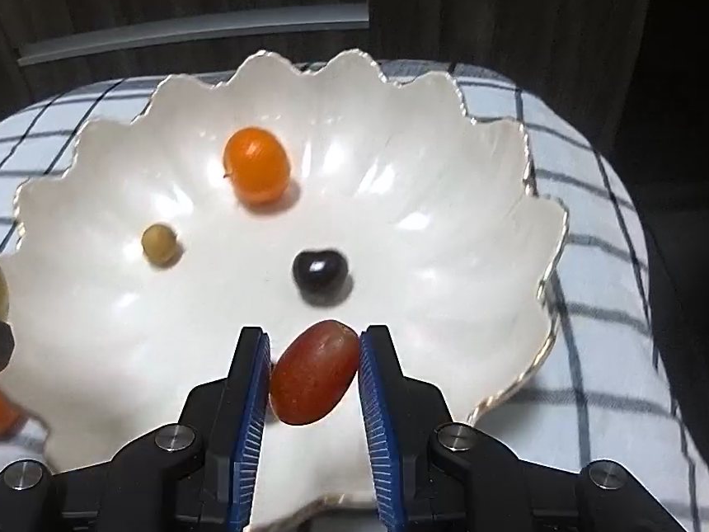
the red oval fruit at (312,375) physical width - 1.7 cm
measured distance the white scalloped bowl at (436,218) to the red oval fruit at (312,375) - 19.0 cm
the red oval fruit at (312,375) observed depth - 10.7 cm
